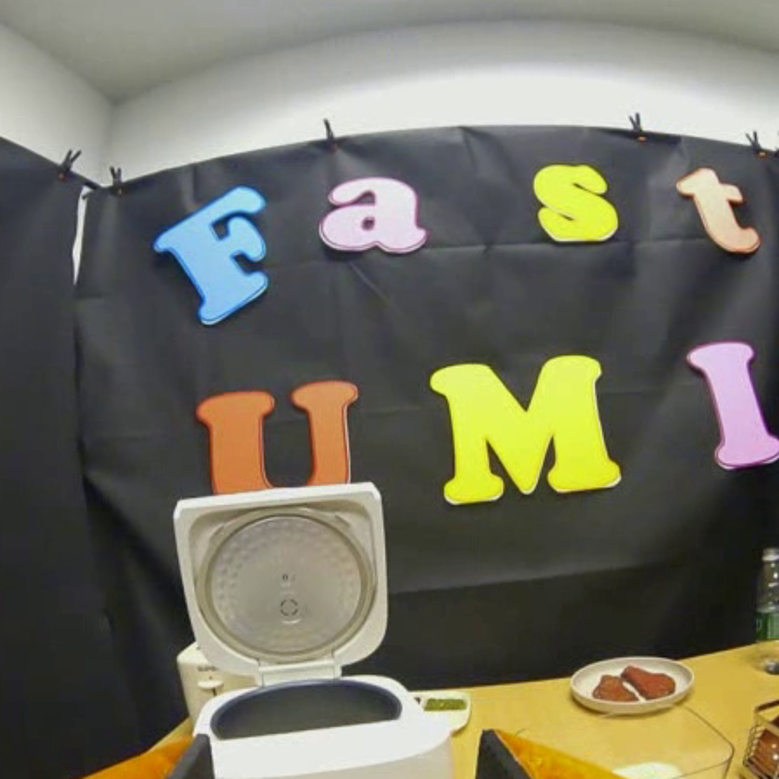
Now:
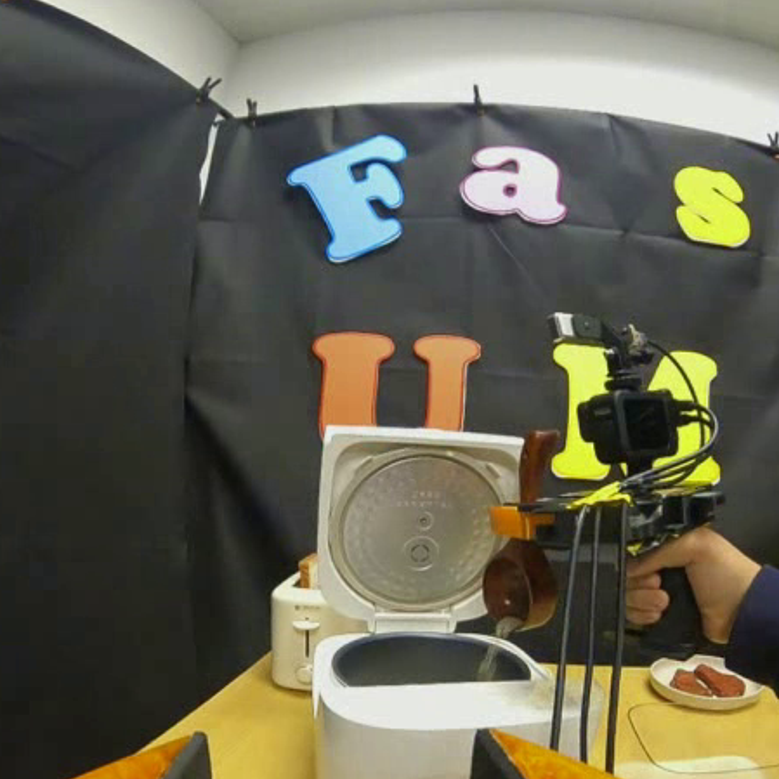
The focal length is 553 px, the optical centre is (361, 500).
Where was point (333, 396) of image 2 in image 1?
[222, 458]
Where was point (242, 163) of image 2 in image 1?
[111, 235]
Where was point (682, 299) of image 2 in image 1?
[556, 303]
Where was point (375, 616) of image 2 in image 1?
[260, 671]
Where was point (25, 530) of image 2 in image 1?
out of view
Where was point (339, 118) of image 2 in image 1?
[198, 175]
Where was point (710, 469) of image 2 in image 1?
[608, 469]
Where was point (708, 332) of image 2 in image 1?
[587, 331]
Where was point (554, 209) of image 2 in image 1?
[414, 234]
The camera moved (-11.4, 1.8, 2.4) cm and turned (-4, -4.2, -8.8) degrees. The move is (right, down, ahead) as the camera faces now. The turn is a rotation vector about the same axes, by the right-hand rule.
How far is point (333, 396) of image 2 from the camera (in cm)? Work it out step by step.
In image 1: (222, 458)
Lens distortion: too large to triangulate
Estimated depth ≈ 101.3 cm
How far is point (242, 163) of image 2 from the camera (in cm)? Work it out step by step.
In image 1: (111, 235)
Lens distortion: too large to triangulate
Estimated depth ≈ 100.1 cm
